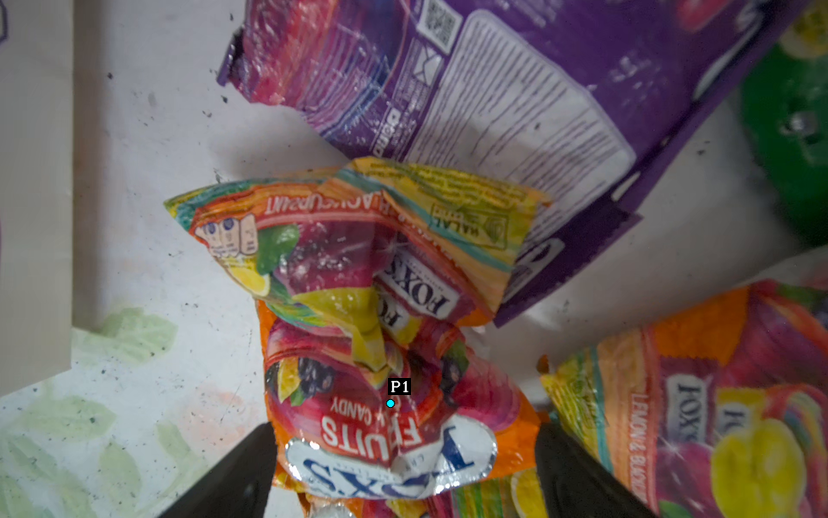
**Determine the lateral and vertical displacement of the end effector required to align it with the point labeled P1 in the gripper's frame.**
Before approaching the point labeled P1, the arm must first move 4 mm left and 6 mm up.

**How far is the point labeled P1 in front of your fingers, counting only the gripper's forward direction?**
The gripper's remaining advance to be level with the point labeled P1 is 8 mm.

